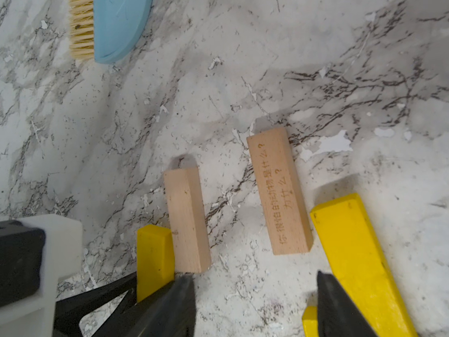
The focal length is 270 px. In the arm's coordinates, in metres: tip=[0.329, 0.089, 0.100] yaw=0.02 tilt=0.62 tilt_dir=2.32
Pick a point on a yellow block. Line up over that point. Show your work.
Yellow block: at (155, 241)
Going straight down, the gripper lands at: (307, 222)
Gap right in the image ≈ -0.120 m
Gap up in the image ≈ -0.029 m
Image right, in the arm's axes = (cos(yaw), sin(yaw)) = (cos(0.02), sin(0.02)) = (1.000, 0.020)
Image up, in the arm's axes = (-sin(yaw), cos(yaw)) = (-0.020, 1.000)
Move = gap right · image right + gap up · image up = -0.120 · (1.000, 0.020) + (-0.029) · (-0.020, 1.000) = (-0.119, -0.031) m
New position = tip + move = (0.329, 0.089) + (-0.119, -0.031) = (0.210, 0.058) m
Length of the move = √((-0.119)² + (-0.031)²) = 0.123 m
Already lined up (within 0.02 m)? 0.123 ≥ 0.02, so no
